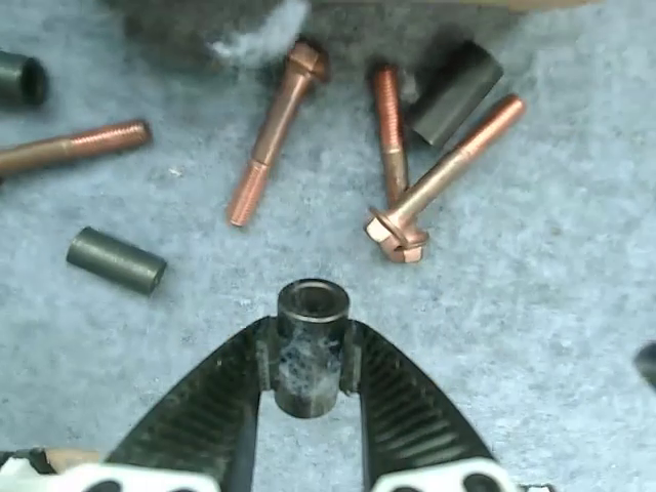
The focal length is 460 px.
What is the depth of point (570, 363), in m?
0.224
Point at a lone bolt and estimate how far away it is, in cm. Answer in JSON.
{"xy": [275, 127], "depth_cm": 17.0}
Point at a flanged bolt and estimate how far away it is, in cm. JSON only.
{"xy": [446, 179], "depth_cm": 16.9}
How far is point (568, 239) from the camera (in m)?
0.197
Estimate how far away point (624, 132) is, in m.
0.179
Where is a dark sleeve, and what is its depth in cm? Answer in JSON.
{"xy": [313, 354], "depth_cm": 10.9}
